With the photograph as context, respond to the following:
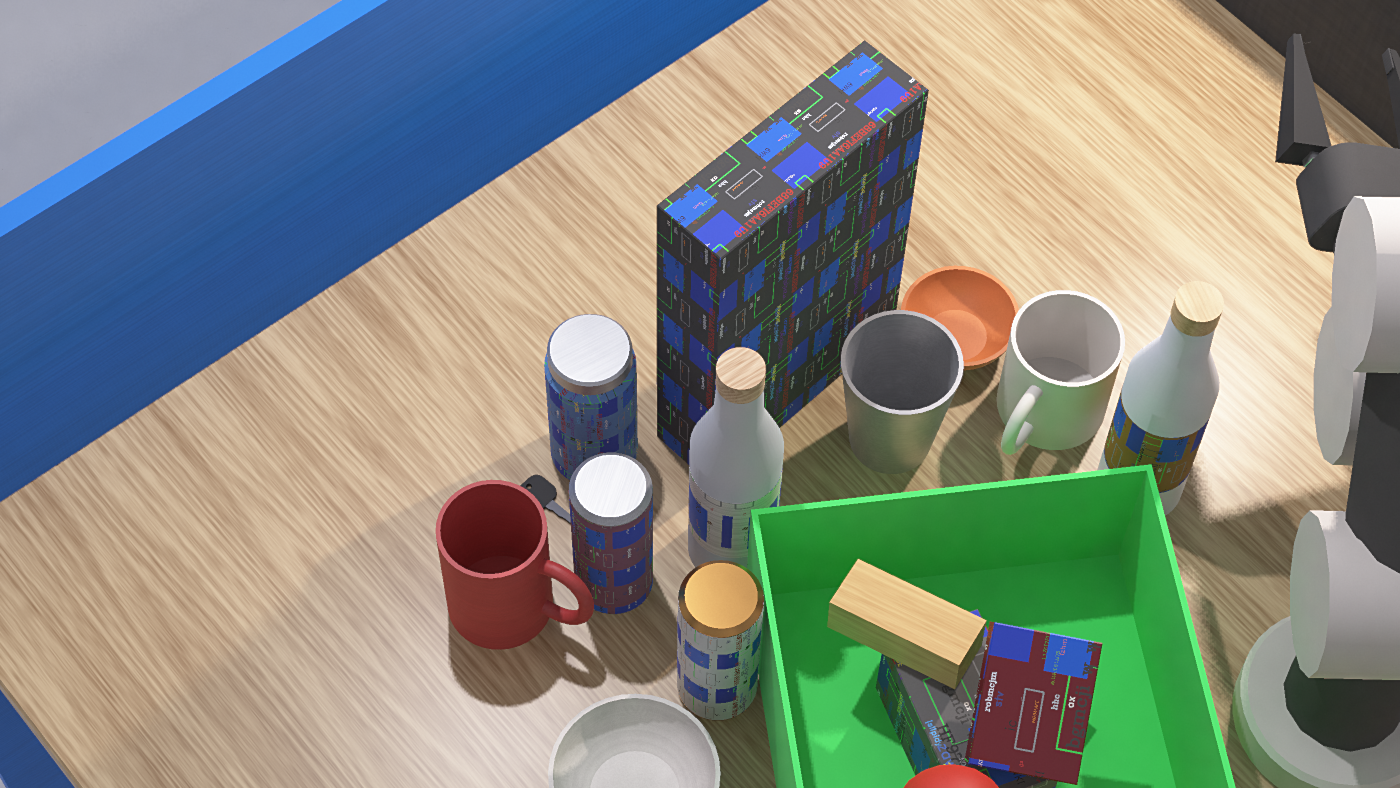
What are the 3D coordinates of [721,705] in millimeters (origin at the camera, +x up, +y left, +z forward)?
(-201, -14, 1634)

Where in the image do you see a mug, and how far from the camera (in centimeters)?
(500, 544), 170.0 centimeters

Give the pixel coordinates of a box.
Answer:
(788, 241)

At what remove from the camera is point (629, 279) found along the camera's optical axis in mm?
1836

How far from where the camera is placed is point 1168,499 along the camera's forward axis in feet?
5.640

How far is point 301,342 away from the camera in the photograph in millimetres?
1805

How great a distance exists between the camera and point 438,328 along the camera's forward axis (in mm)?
1813

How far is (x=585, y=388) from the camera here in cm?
163.4

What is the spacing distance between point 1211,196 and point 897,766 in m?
0.522

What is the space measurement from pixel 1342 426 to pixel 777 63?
591 millimetres

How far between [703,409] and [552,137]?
1.398 ft

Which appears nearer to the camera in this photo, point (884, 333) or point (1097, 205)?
point (884, 333)

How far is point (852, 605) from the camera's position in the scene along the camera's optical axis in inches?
62.57

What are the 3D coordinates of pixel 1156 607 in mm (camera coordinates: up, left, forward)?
(-138, -295, 1635)

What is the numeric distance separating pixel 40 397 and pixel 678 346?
48.1cm

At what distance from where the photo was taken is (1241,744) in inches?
64.98

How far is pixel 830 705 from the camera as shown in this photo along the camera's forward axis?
1662 millimetres

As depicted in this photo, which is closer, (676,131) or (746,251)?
(746,251)

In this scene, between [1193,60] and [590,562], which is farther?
[1193,60]
